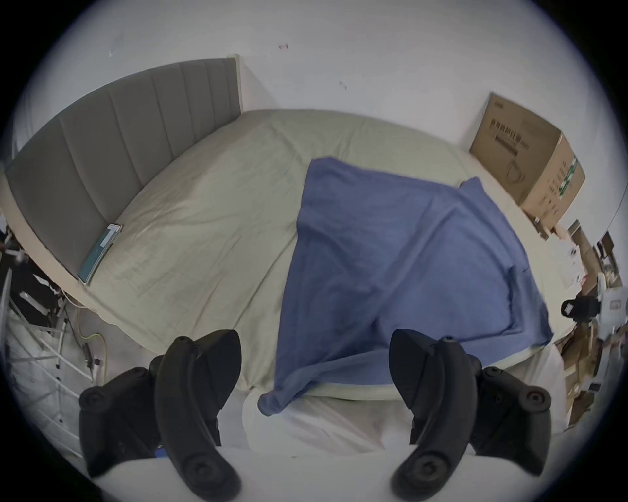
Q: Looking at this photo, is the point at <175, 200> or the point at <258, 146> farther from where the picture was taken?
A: The point at <258, 146>, it's more distant.
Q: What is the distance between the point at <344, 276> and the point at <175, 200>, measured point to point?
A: Just about 39 cm.
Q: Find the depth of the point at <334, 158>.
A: Its depth is about 44 cm.
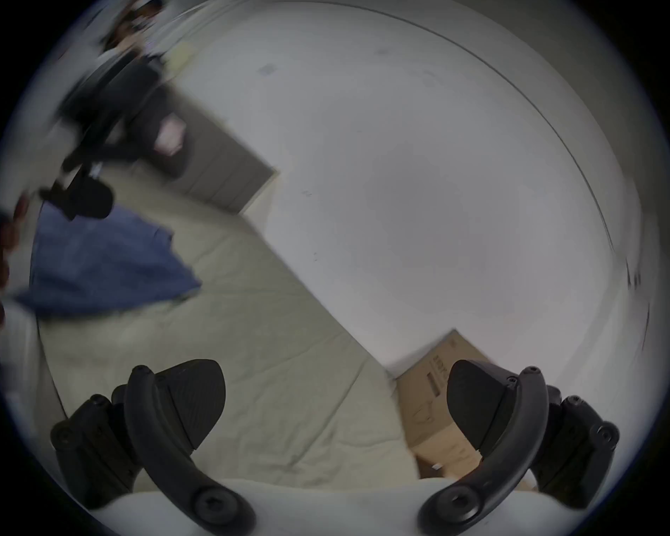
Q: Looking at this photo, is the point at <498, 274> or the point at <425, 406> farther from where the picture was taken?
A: The point at <498, 274>, it's more distant.
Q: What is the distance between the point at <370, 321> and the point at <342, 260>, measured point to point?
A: Just about 40 cm.
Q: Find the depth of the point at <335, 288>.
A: Its depth is about 118 cm.
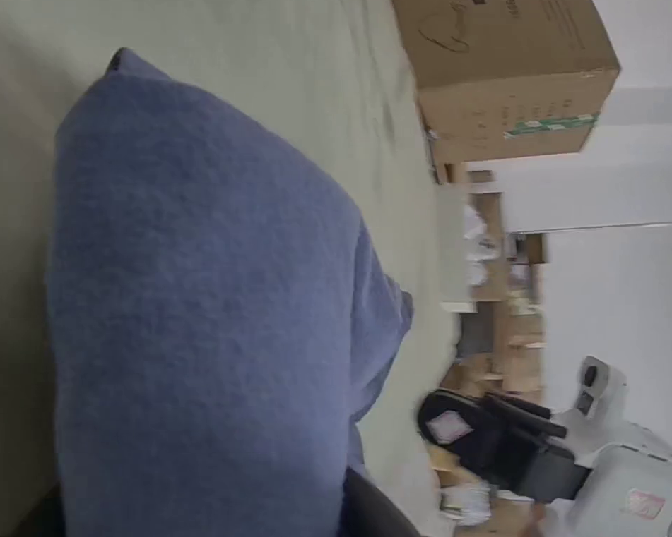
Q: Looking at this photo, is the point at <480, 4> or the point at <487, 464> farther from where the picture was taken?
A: The point at <480, 4>, it's more distant.
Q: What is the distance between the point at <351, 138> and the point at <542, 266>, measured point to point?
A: Just about 310 cm.
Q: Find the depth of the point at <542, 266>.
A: Its depth is about 296 cm.
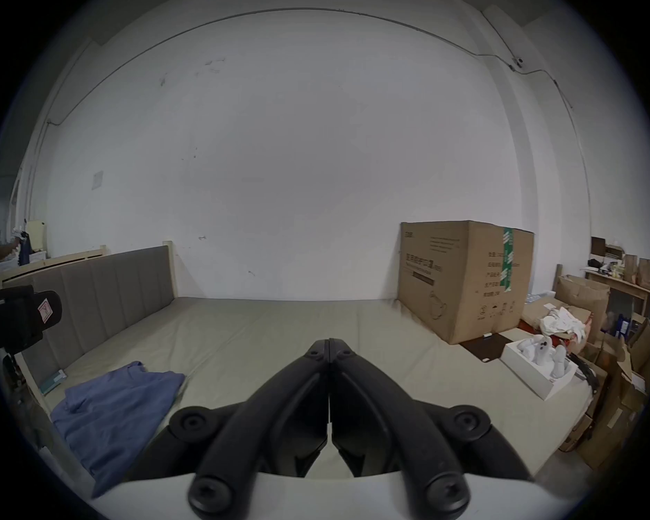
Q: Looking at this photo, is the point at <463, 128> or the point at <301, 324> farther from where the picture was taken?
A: The point at <463, 128>, it's more distant.
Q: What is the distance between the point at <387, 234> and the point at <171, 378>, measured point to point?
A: Just about 126 cm.
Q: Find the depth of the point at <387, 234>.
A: Its depth is about 118 cm.
